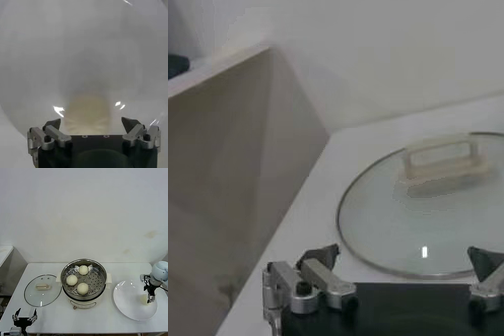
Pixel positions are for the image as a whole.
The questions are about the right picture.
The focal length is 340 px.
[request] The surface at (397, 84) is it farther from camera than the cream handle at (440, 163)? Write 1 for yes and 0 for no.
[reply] 1
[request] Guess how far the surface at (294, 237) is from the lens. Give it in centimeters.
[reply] From the lens, the surface at (294, 237) is about 41.2 centimeters away.
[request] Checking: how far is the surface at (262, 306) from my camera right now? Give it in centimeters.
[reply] The surface at (262, 306) is at a depth of 33.0 centimeters.
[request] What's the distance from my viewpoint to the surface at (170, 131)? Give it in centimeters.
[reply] Measured from the camera, the surface at (170, 131) is 80.9 centimeters away.
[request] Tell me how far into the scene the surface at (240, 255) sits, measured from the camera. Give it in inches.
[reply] From the lens, the surface at (240, 255) is about 38.3 inches away.
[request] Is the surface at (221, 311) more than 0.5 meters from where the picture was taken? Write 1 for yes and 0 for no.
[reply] 1
